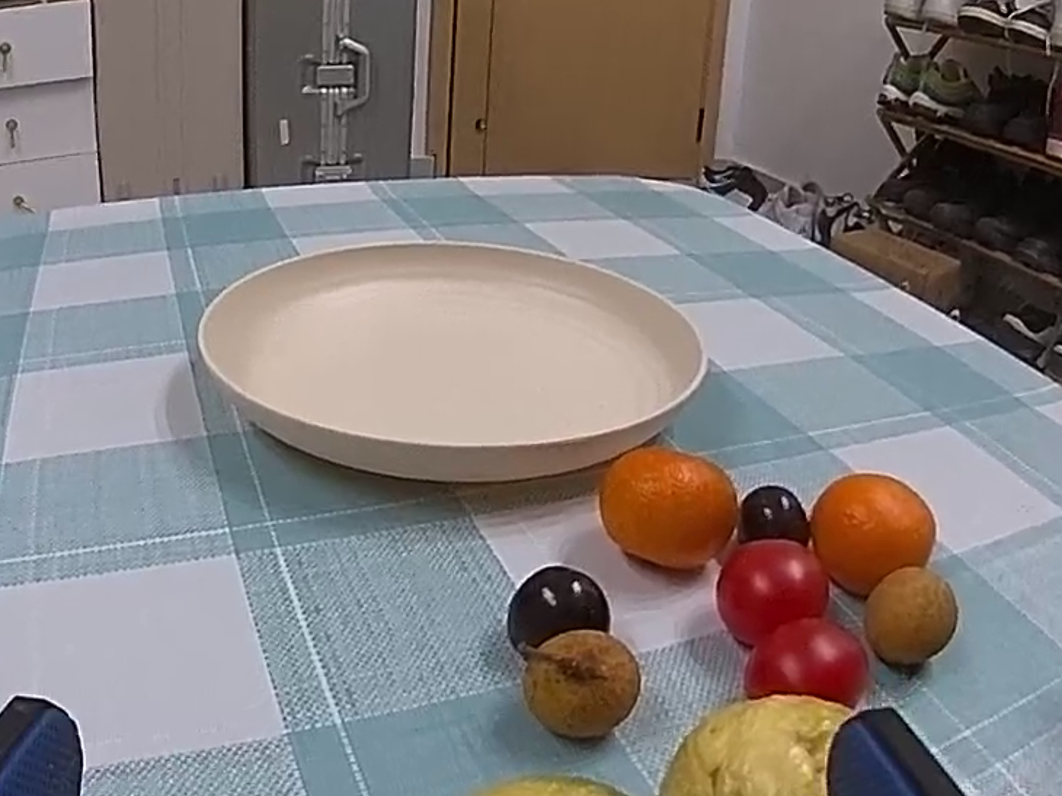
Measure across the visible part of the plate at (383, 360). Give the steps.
Actual size ≈ 20.4 cm
Opposite edges: (199, 355), (706, 370)
Size in the image = √((706 − 199)² + (370 − 355)²) = 507 px
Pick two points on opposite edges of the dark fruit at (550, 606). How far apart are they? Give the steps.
Actual size ≈ 2.7 cm
Opposite edges: (506, 621), (602, 590)
Size in the image = √((602 − 506)² + (621 − 590)²) = 101 px
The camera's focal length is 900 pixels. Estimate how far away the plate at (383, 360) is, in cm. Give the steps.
Distance from the camera = focal length × actual size / size in the image = 900 × 20.4 / 507 = 36.2 cm
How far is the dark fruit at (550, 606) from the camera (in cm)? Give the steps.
Distance from the camera = focal length × actual size / size in the image = 900 × 2.7 / 101 = 24.1 cm
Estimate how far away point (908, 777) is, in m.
0.085
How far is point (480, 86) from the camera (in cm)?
282.7
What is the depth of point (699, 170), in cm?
337.8
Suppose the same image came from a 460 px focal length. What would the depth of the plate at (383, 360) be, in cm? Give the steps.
Distance from the camera = focal length × actual size / size in the image = 460 × 20.4 / 507 = 18.5 cm
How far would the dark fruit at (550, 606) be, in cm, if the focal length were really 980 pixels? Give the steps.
Distance from the camera = focal length × actual size / size in the image = 980 × 2.7 / 101 = 26.2 cm
